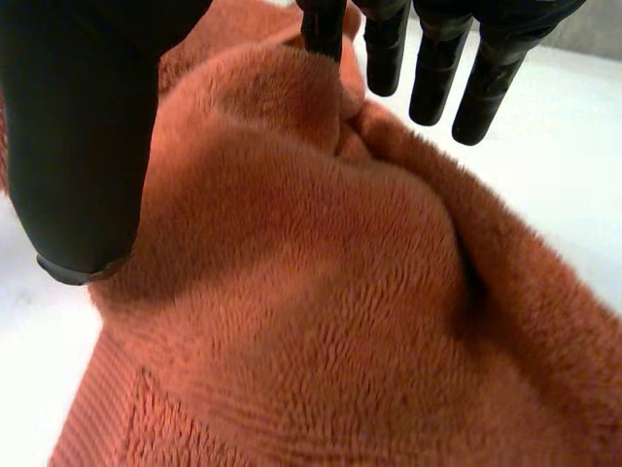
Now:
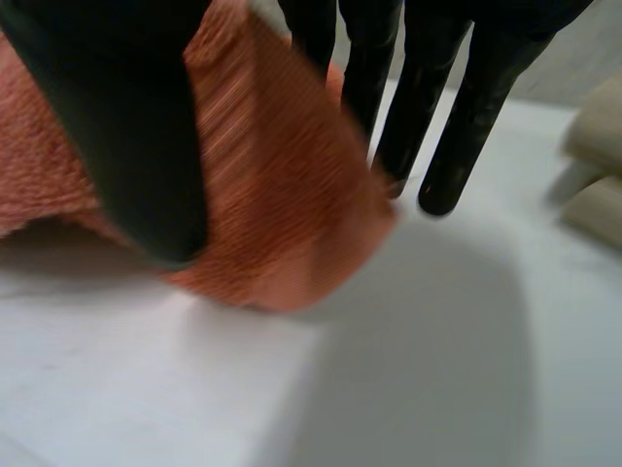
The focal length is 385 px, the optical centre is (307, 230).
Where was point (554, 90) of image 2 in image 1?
out of view
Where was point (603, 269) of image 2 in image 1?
out of view
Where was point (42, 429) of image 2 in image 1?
out of view
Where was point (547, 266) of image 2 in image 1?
out of view
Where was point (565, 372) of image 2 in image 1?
out of view
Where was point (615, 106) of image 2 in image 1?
out of view
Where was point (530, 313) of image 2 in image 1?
out of view
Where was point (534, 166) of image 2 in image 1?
out of view
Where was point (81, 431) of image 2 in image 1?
out of view
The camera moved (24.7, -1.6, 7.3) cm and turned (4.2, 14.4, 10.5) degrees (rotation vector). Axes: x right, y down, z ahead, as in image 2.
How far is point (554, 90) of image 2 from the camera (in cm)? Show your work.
Same point in image 1: out of view, so can't triangulate
Depth ≈ 46.1 cm
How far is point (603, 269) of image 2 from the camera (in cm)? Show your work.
Same point in image 1: out of view, so can't triangulate
Depth ≈ 16.2 cm
